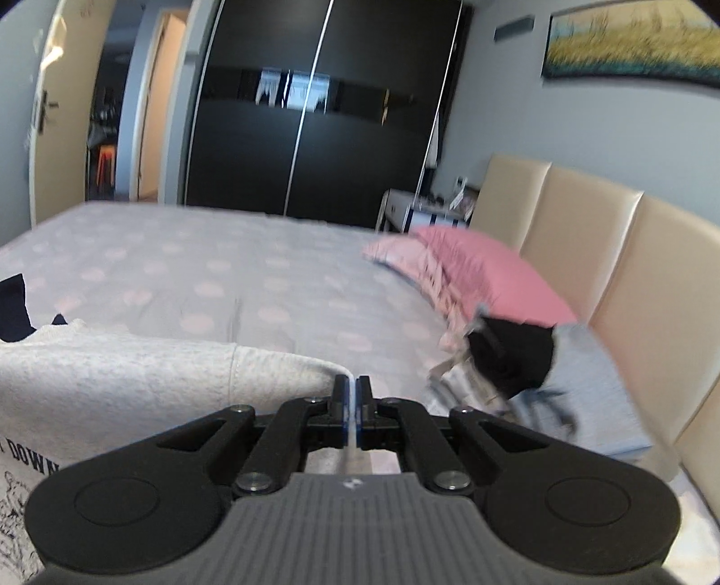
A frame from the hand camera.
Can you tell how far the cream headboard near x=608, y=252 is from the camera in feet? Answer in JSON.
Answer: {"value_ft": 2.7}
Find the distance between the spot at pixel x=397, y=150 and the camera. Answer in feet. Answer in JSON.
Answer: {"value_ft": 7.2}
farther from camera: the spot at pixel x=298, y=170 than the spot at pixel x=380, y=349? Answer in JSON.
Answer: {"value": true}
